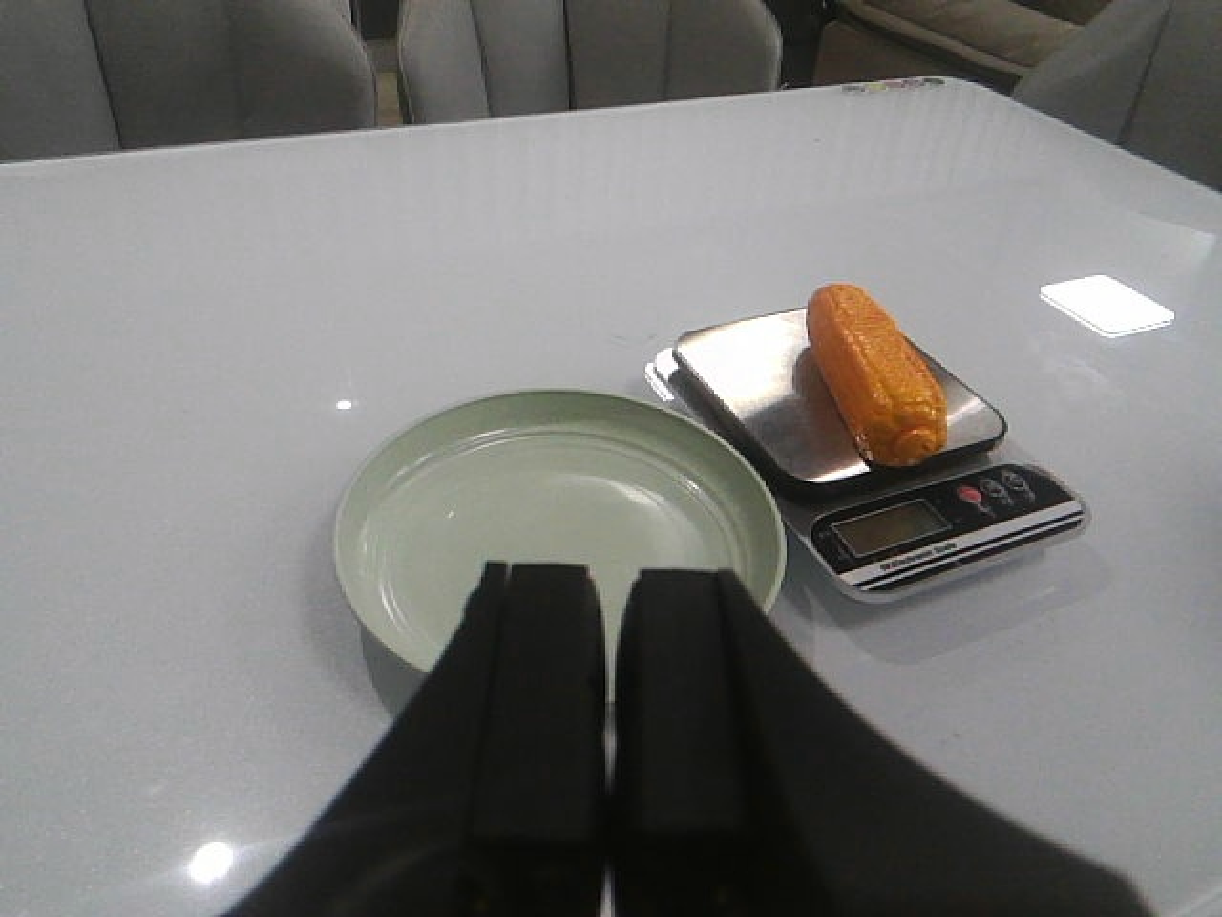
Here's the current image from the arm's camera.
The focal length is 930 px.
How wide is the corn, so I know how far to open the claw? Roughly is fine.
=> 43 mm.
How far is the scale at (892,533) away from the plate at (613,486)? Roughly is fine.
=> 134 mm.
